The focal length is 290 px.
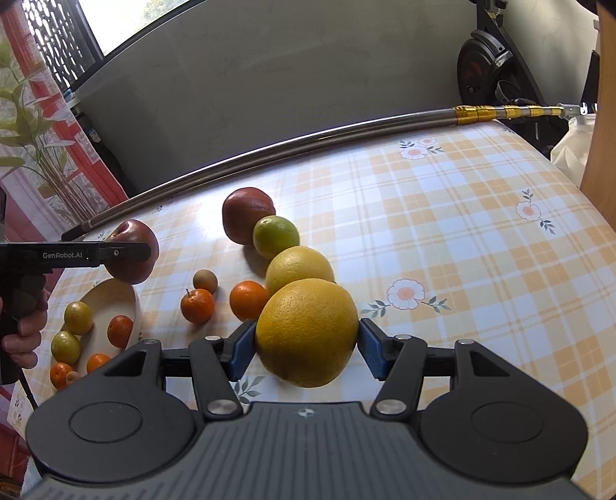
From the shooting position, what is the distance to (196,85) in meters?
1.20

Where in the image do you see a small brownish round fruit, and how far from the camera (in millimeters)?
[205,280], 284 millimeters

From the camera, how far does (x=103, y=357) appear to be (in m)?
0.23

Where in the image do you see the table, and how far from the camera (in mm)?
[481,238], 233 mm

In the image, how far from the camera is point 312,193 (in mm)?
364

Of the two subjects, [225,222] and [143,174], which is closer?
[225,222]

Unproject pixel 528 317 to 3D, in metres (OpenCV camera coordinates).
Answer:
(0.173, 0.049, 0.169)

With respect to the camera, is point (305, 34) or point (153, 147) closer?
point (305, 34)

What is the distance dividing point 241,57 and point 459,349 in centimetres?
145.9

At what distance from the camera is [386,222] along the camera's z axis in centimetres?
28.6

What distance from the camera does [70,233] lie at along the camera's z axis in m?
0.59

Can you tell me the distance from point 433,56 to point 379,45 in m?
0.27

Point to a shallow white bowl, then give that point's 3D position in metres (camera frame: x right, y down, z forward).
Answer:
(112, 303), at (-0.272, 0.069, 0.334)

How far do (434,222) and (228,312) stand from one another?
0.22 m

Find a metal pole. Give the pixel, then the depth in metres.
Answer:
(308, 139), 0.435 metres

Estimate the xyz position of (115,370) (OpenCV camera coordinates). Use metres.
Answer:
(-0.057, 0.035, 0.067)

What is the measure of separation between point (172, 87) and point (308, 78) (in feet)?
2.33

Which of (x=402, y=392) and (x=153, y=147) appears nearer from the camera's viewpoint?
(x=402, y=392)

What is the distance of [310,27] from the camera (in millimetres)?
999

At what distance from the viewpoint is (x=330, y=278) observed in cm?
21.9

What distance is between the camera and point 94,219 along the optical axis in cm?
55.8
